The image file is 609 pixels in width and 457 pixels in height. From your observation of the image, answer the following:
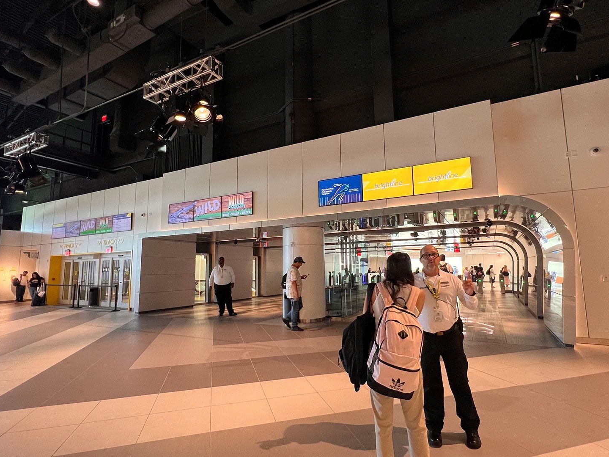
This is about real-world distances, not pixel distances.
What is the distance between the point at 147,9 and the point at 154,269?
7972 mm

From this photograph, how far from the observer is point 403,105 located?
8.47 metres

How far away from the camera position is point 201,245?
44.9 ft

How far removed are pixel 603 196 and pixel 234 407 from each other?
6.97 meters

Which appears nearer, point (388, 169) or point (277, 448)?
point (277, 448)

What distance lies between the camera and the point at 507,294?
52.5 ft

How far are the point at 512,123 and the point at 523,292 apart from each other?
26.2ft

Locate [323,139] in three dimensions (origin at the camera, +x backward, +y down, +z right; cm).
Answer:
(-812, -229, 51)

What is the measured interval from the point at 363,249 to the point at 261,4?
922 centimetres

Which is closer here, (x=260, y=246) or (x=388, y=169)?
(x=388, y=169)

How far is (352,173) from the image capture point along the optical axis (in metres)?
7.68

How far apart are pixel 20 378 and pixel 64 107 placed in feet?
35.4

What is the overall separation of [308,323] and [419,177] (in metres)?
4.54

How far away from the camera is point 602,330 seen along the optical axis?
5.38m

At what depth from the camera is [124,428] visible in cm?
286

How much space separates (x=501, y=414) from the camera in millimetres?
2912

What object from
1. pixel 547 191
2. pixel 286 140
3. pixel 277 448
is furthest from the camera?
pixel 286 140

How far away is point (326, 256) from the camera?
11.6 meters

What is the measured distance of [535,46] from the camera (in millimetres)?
6862

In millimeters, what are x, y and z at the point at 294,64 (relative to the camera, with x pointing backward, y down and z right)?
(-9456, -4892, -270)

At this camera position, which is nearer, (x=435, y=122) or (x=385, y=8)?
(x=435, y=122)

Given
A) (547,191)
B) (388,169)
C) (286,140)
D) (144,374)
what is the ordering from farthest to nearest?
1. (286,140)
2. (388,169)
3. (547,191)
4. (144,374)

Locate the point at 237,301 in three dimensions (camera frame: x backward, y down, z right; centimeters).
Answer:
(-1442, 328, -302)
